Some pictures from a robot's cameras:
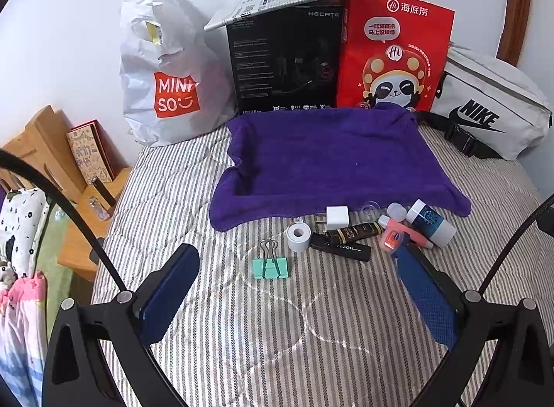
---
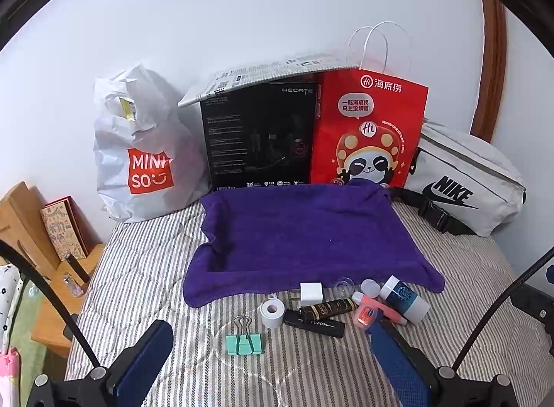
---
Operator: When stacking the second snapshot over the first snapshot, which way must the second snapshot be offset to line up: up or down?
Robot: up
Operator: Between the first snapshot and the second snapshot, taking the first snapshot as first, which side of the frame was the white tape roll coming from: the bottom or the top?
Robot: the top
